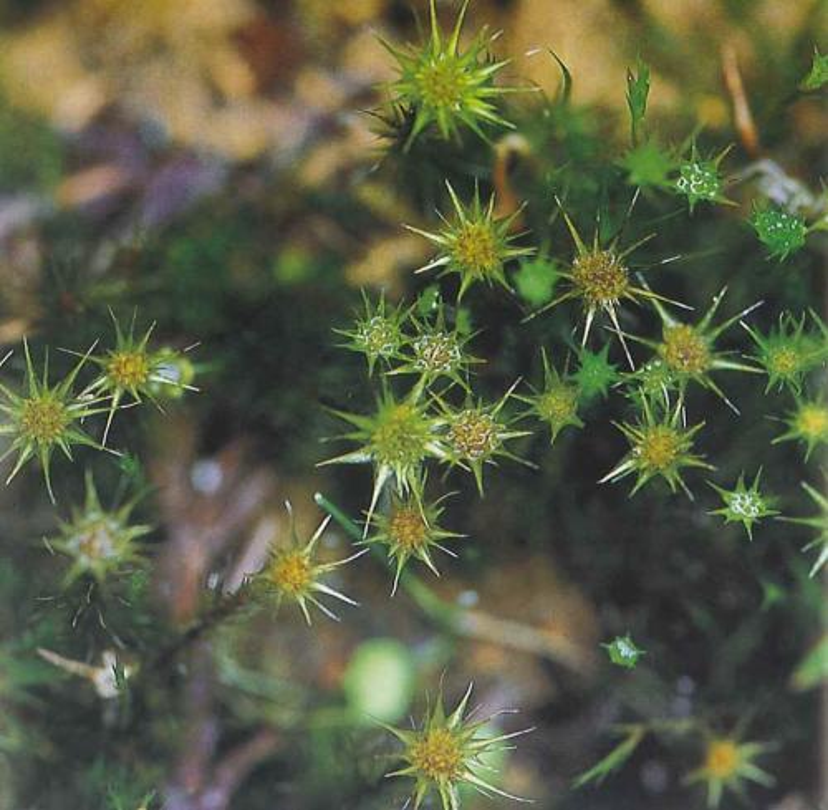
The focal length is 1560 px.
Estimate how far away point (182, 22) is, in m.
0.17
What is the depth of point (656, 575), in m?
0.15
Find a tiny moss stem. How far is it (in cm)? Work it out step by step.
Pixel: (406, 578)
Endpoints: (315, 496), (459, 628)
Apparent span = √((459 − 315)² + (628 − 496)²) = 195 px
Real span ≈ 2.0 cm
Distance from the camera = focal length × real span / apparent span = 1560 × 2.0 / 195 = 16.0 cm
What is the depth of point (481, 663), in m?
0.16
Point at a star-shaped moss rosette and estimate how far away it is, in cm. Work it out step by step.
Pixel: (601, 280)
Endpoints: (558, 201), (630, 366)
Apparent span = √((630 − 558)² + (366 − 201)²) = 180 px
Real span ≈ 1.4 cm
Distance from the camera = focal length × real span / apparent span = 1560 × 1.4 / 180 = 12.1 cm
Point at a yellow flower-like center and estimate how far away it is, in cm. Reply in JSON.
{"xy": [399, 436], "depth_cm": 12.4}
